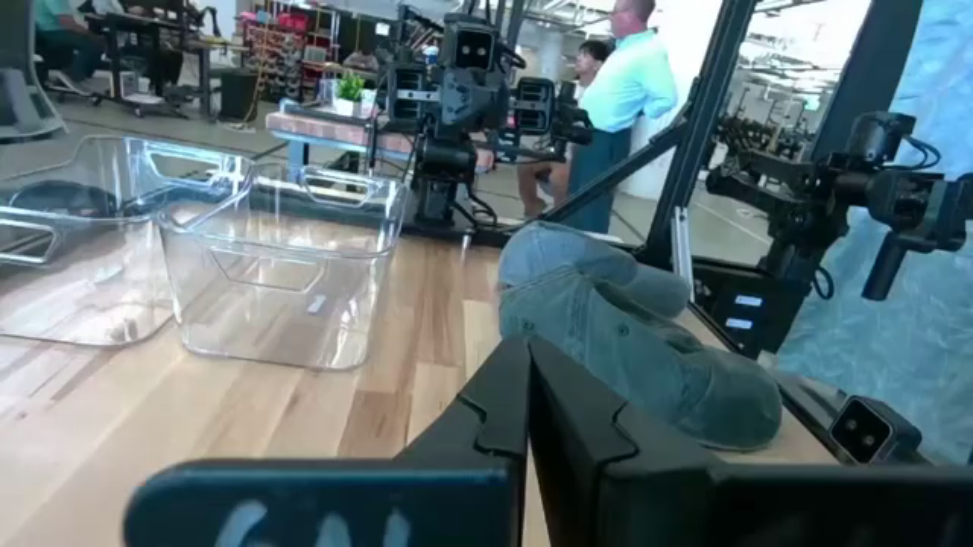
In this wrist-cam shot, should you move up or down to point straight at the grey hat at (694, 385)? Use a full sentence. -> In the wrist camera image, pointing straight at the grey hat at (694, 385) requires the gripper to move down.
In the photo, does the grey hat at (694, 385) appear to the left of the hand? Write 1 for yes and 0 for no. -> 0
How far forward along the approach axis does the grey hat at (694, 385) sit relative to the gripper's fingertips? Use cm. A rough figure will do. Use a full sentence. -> Measured along the approach axis, the fingertips are short of the grey hat at (694, 385) by 25 centimeters.
